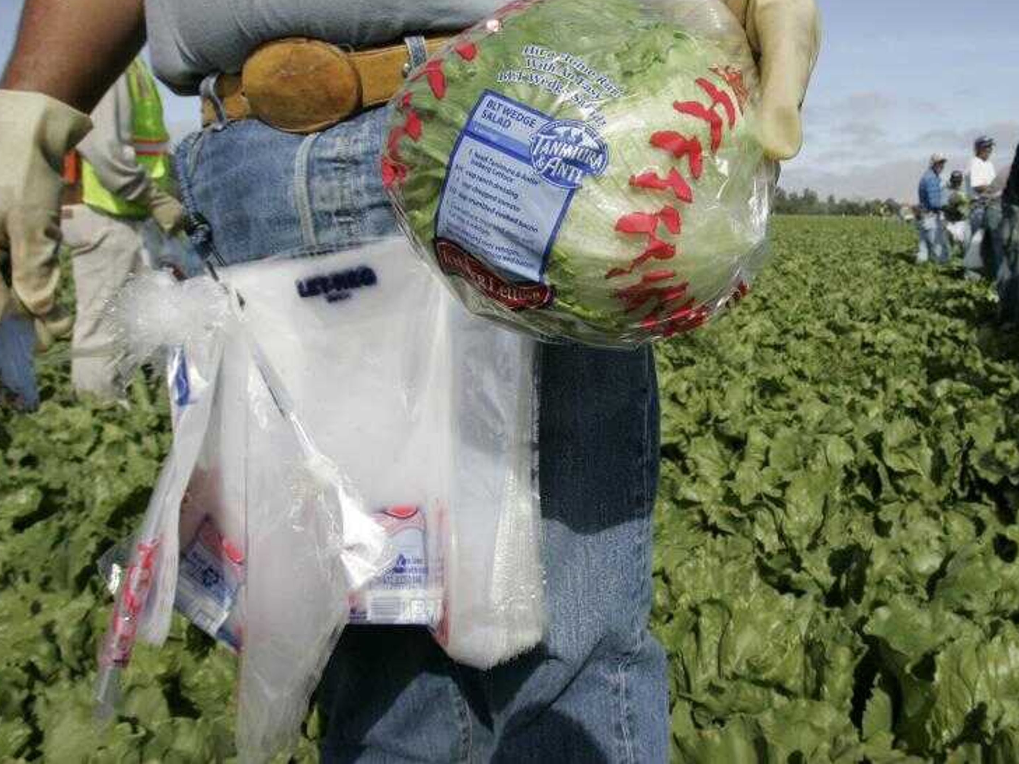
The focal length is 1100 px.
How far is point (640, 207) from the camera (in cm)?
55.3
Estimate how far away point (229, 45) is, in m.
0.69
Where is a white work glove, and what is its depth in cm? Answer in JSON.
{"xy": [753, 9], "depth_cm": 59.0}
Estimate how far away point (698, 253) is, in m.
0.57
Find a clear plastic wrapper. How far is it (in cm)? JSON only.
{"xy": [588, 166], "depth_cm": 54.5}
